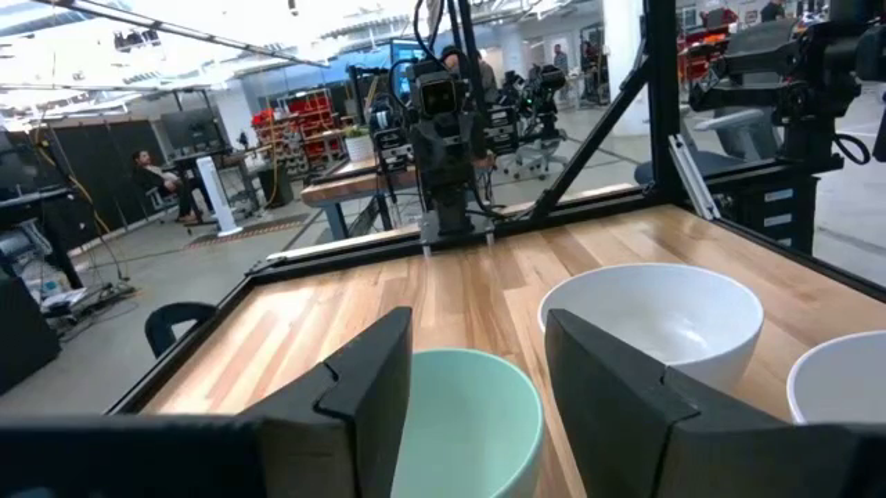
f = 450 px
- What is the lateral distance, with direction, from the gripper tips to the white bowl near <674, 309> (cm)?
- 18.0 centimetres to the right
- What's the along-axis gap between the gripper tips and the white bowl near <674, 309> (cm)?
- 23.8 centimetres
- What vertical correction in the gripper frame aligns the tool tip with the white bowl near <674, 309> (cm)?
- 11.6 centimetres down
